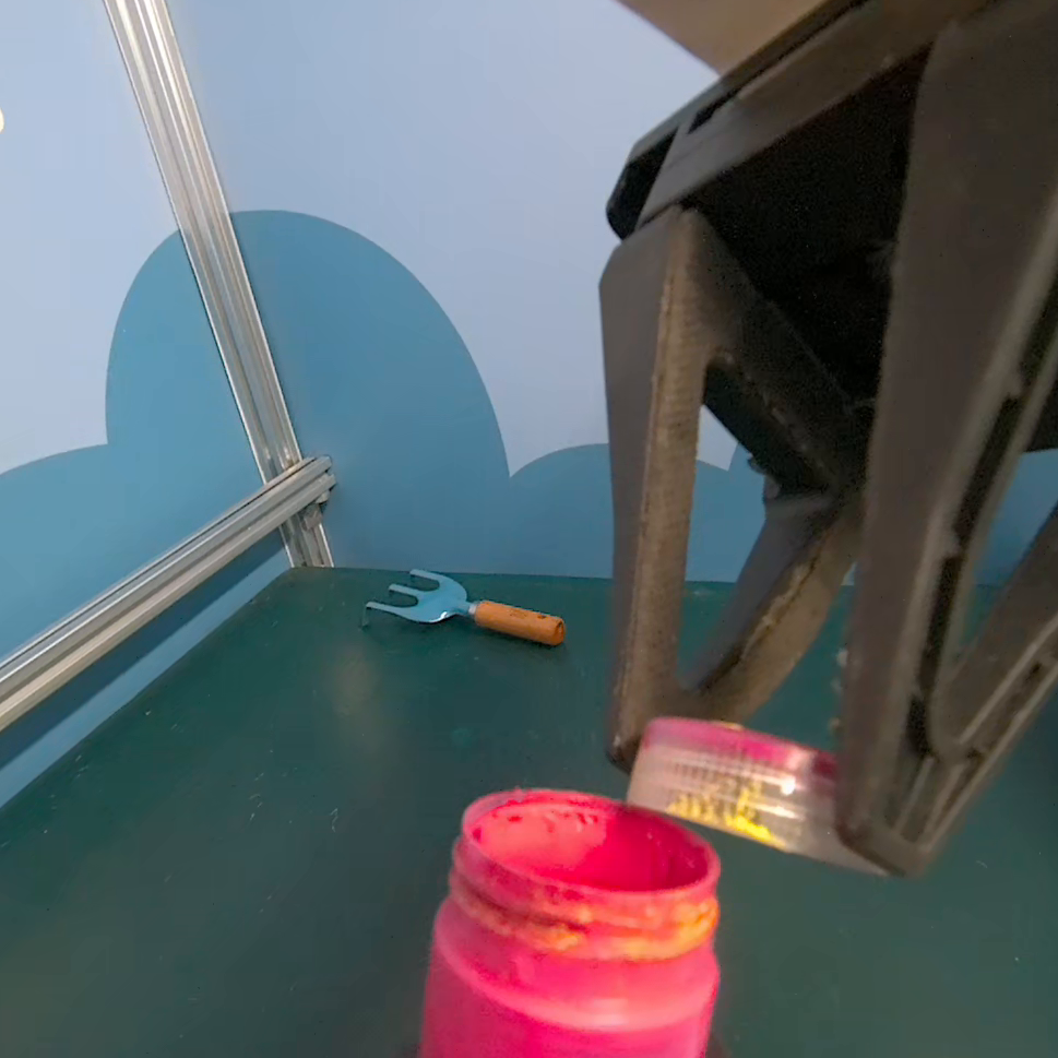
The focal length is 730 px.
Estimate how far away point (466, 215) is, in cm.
58.5
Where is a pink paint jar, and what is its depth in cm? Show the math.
Position in the image: (570, 959)
Opposite edges: (427, 981), (708, 1033)
Size in pixels = √((708 - 427)² + (1033 - 981)²) = 286 px
Actual size ≈ 3.0 cm
Depth = focal length × actual size / size in pixels = 730 × 3.0 / 286 = 7.7 cm
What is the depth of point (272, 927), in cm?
39.9
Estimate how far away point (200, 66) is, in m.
0.593
